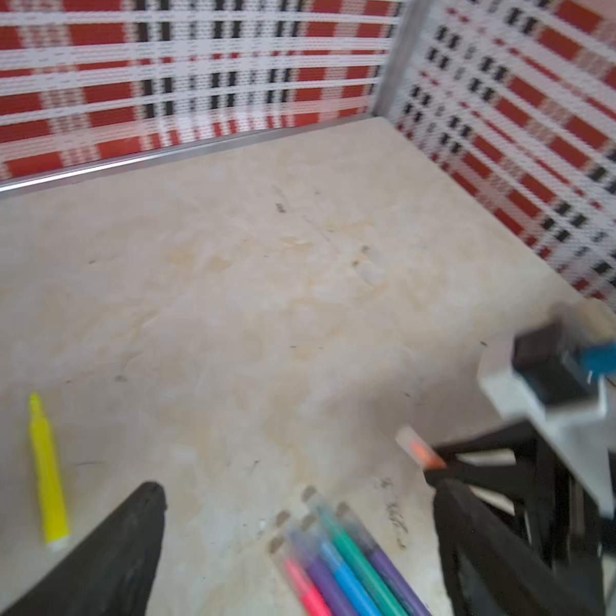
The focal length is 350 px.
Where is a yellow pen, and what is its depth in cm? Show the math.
Location: (40, 428)
Endpoints: (33, 393), (59, 549)
Span in pixels = sqrt((59 - 33)^2 + (549 - 393)^2) = 158 px
Actual span ≈ 12.2 cm
Distance = focal length * actual span / span in pixels = 350 * 12.2 / 158 = 27.0 cm
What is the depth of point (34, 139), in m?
0.458
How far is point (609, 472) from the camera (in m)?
0.194
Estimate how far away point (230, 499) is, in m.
0.304
